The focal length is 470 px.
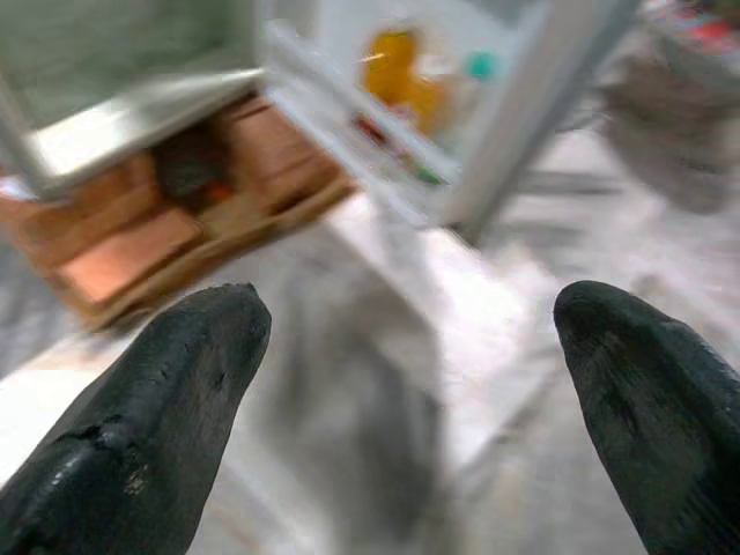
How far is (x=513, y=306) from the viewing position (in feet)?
3.029

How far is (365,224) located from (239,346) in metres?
0.882

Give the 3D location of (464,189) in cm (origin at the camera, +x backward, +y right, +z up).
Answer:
(-52.8, 10.7, 9.8)

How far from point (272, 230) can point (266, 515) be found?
48.5cm

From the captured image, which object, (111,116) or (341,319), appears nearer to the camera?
(111,116)

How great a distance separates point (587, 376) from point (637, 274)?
1.074m

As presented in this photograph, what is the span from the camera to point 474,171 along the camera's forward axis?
0.504 meters

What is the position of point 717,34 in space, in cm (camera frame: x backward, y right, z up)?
(-124.5, 94.0, 65.5)

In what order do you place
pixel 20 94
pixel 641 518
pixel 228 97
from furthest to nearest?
pixel 228 97 > pixel 20 94 > pixel 641 518

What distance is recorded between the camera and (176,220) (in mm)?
818

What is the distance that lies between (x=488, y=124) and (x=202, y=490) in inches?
17.31

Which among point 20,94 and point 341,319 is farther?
point 341,319

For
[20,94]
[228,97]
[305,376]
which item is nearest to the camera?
[20,94]

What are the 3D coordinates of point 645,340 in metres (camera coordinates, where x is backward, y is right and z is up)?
(-0.071, 0.043, -0.010)

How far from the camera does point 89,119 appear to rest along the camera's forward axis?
53.5 centimetres

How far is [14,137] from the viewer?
0.497m

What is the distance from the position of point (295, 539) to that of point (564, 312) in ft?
2.400

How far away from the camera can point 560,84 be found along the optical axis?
42.7 centimetres

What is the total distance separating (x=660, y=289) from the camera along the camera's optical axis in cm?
100.3

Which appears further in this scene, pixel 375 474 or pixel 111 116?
pixel 375 474

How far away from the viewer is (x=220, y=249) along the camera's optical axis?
83.5 cm

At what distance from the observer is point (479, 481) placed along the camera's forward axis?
783mm

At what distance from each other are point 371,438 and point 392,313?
22.7cm
